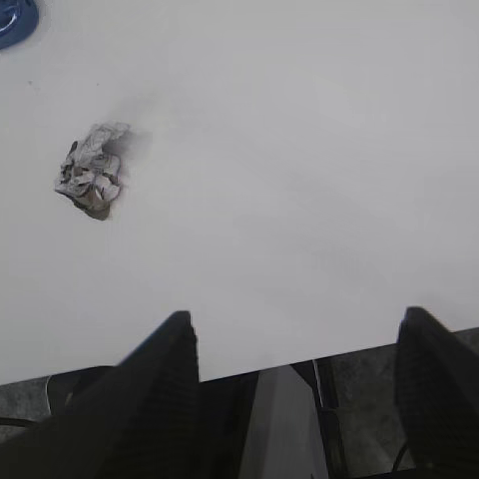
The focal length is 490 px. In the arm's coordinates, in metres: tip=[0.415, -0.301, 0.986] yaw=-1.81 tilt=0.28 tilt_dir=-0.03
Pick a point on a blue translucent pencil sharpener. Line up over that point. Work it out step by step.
Blue translucent pencil sharpener: at (7, 22)
Going straight down, the gripper lands at: (305, 212)
Offset right in the picture ≈ -0.185 m
Offset up in the picture ≈ 0.118 m
Picture right, in the arm's axes = (cos(yaw), sin(yaw)) = (cos(-1.81), sin(-1.81)) = (-0.237, -0.972)
Picture up, in the arm's axes = (-sin(yaw), cos(yaw)) = (0.972, -0.237)
Move = offset right × picture right + offset up × picture up = -0.185 × (-0.237, -0.972) + 0.118 × (0.972, -0.237) = (0.159, 0.152) m
Goal = tip + move = (0.415, -0.301) + (0.159, 0.152) = (0.574, -0.149) m
Length of the move = √(0.159² + 0.152²) = 0.220 m
Lined up before moving (within 0.02 m)? 0.220 ≥ 0.02, so no
